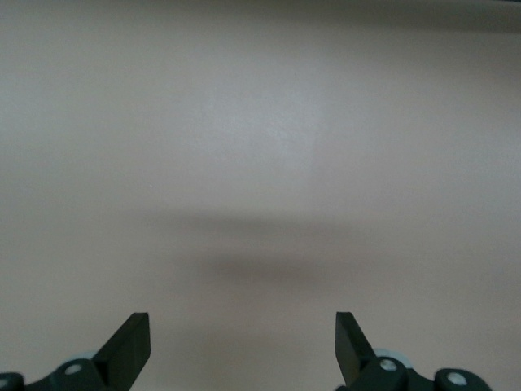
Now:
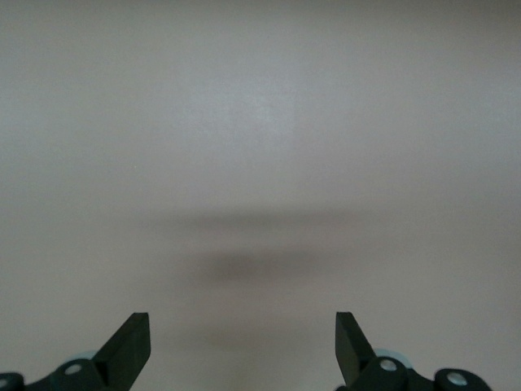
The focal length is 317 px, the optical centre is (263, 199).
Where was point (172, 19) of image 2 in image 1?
[203, 49]
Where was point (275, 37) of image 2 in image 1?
[302, 76]
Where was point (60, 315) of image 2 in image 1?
[58, 325]
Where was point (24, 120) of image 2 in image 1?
[50, 131]
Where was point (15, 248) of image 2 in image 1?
[23, 253]
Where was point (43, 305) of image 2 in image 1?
[43, 313]
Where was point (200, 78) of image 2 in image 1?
[224, 108]
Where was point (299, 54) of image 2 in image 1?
[323, 95]
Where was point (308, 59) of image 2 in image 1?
[331, 101]
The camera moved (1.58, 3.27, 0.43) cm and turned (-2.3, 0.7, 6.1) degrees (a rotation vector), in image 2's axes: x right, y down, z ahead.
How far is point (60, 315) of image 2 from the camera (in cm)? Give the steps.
Match in image 1: (58, 325)
Lens distortion: small
Without the rotation = (58, 325) rotated by (2.3, -0.7, -6.1) degrees = (70, 332)
Disparity in y = 332 - 315 = 17 px
Pixels from centre = 332 - 199 = 133 px
Depth = (focal length * move down - pixels from centre * move ahead) / disparity = (317 * 3.27 - 133 * 0.43) / 17 = (1036.59 - 57.19) / 17 = 979.4 / 17 = 57.6 cm
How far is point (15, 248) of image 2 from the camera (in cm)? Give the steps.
Match in image 1: (23, 253)
Lens distortion: small
Without the rotation = (23, 253) rotated by (2.3, -0.7, -6.1) degrees = (25, 266)
Disparity in y = 266 - 248 = 18 px
Pixels from centre = 266 - 199 = 67 px
Depth = (focal length * move down - pixels from centre * move ahead) / disparity = (317 * 3.27 - 67 * 0.43) / 18 = (1036.59 - 28.81) / 18 = 1007.78 / 18 = 56.0 cm
